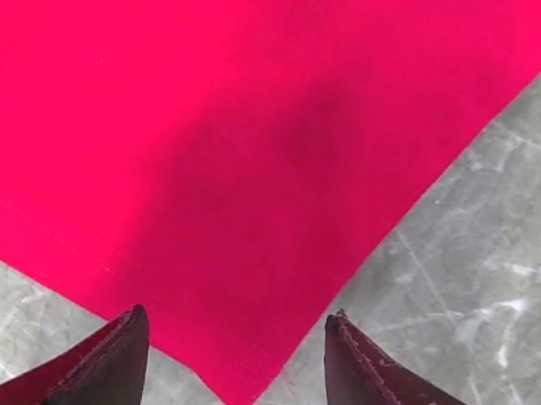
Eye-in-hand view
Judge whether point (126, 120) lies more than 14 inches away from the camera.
no
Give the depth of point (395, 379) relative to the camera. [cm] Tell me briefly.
Point (395, 379) lies at roughly 9.8 centimetres from the camera.
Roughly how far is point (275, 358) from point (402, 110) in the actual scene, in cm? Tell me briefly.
Taking depth into account, point (275, 358) and point (402, 110) are 8.5 centimetres apart.
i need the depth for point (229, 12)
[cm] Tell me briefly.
The range from the camera to point (229, 12) is 15.2 centimetres.
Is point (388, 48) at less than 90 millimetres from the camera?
no
